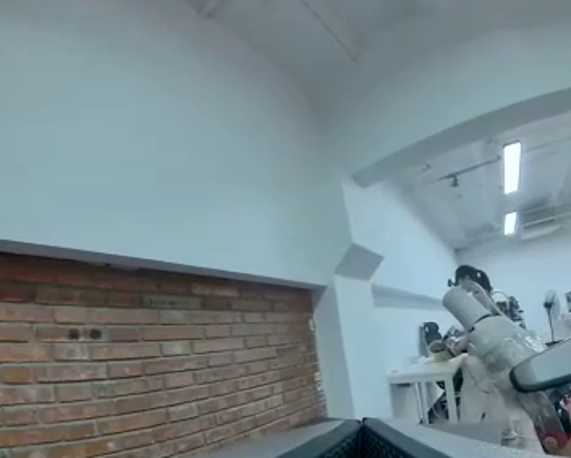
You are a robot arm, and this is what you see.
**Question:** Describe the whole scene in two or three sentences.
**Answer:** The photo shows an indoor space seen from a low angle, with a pale upper wall above a recessed section of reddish-brown masonry on the left. On the right, a wide opening leads to a bright area with ceiling lights, a white table with items on it and what looks like a light-coloured robotic arm. Dark gripper parts show along the bottom edge.

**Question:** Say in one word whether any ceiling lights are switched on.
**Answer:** Yes

**Question:** Along the viewing direction, how far away is pixel (x=311, y=275)? Roughly is fine.
**Answer:** 1.3 m

**Question:** Measure the straight-line distance from pixel (x=291, y=271) to the point near (x=499, y=343). Roughly is fine.
**Answer:** 1.1 m

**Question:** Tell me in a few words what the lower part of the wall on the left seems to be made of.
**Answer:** Reddish-brown bricks

